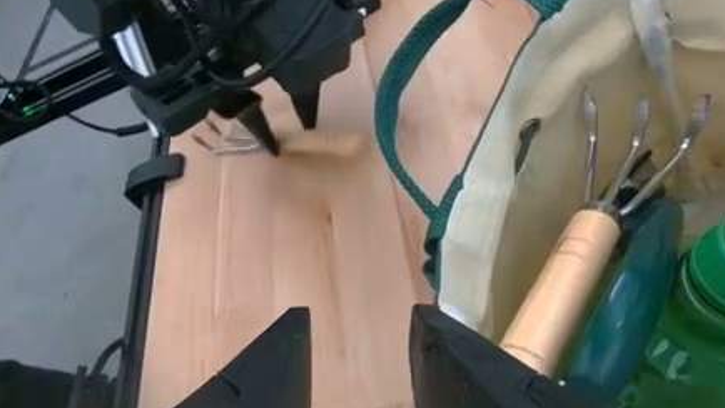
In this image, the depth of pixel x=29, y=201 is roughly 201.6 cm.
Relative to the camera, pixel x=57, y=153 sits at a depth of 215.1 cm.
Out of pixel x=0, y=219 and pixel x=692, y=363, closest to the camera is pixel x=692, y=363.
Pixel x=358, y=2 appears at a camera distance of 38.3 cm.
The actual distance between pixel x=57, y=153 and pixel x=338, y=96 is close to 211.1 cm.
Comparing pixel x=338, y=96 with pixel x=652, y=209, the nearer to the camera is pixel x=652, y=209.
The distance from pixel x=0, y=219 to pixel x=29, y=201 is 13.9 cm.
